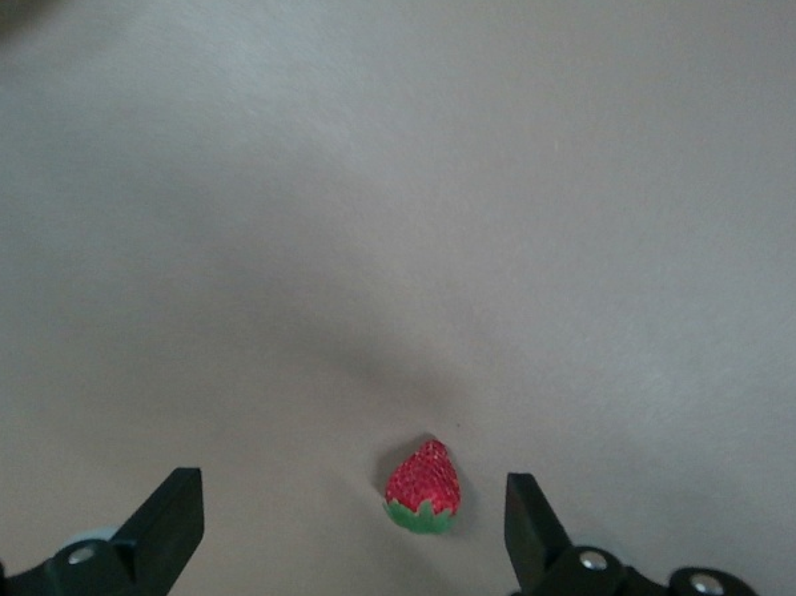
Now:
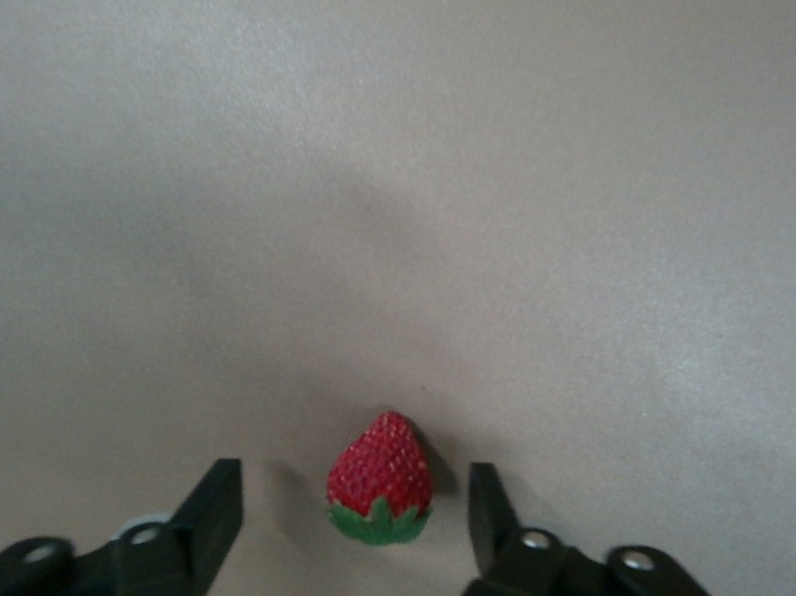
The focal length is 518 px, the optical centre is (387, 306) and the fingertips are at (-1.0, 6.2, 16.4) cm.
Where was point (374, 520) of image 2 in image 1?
[420, 516]
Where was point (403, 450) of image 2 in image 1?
[443, 468]
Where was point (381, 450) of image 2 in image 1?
[428, 467]
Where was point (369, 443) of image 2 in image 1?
[419, 462]
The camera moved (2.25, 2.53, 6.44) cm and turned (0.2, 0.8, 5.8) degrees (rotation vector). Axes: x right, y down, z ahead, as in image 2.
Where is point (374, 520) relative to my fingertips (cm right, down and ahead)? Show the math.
Same point in image 1: (420, 516)
Lens distortion: small
Corrected for the turn = (420, 516) rotated by (-0.2, -0.8, -5.8) degrees = (434, 514)
Disparity in x = 434 - 374 = 60 px
Pixels from centre = 434 - 387 = 47 px
Depth = (focal length * move right - pixels from centre * move ahead) / disparity = (518 * 2.25 - 47 * 6.44) / 60 = (1165.5 - 302.68) / 60 = 862.82 / 60 = 14.4 cm
Right of the camera = (x - centre x) * depth / focal length = (374 - 387) * 14.4 / 518 = -0.4 cm
Down from the camera = (y - centre y) * depth / focal length = (520 - 306) * 14.4 / 518 = 5.9 cm
From the fingertips = (right, down, depth) - fingertips = (-0.4, 5.9, 14.4) - (-1.0, 6.2, 16.4) = (0.6, -0.3, -2.0) cm
Between the fingers? yes
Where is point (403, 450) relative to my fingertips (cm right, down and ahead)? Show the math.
Same point in image 1: (443, 468)
Lens distortion: small
Corrected for the turn = (443, 468) rotated by (-0.2, -0.8, -5.8) degrees = (452, 464)
Disparity in x = 452 - 403 = 49 px
Pixels from centre = 452 - 387 = 65 px
Depth = (focal length * move right - pixels from centre * move ahead) / disparity = (518 * 2.25 - 65 * 6.44) / 49 = (1165.5 - 418.6) / 49 = 746.9 / 49 = 15.2 cm
Right of the camera = (x - centre x) * depth / focal length = (403 - 387) * 15.2 / 518 = 0.5 cm
Down from the camera = (y - centre y) * depth / focal length = (450 - 306) * 15.2 / 518 = 4.2 cm
From the fingertips = (right, down, depth) - fingertips = (0.5, 4.2, 15.2) - (-1.0, 6.2, 16.4) = (1.5, -2.0, -1.2) cm
Between the fingers? no
